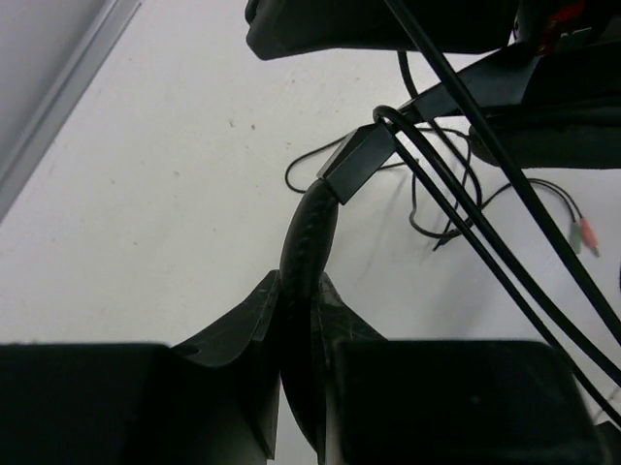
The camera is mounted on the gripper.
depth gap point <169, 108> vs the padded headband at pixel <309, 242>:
34.3cm
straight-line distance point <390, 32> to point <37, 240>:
51.3cm
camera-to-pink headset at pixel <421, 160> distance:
Not in view
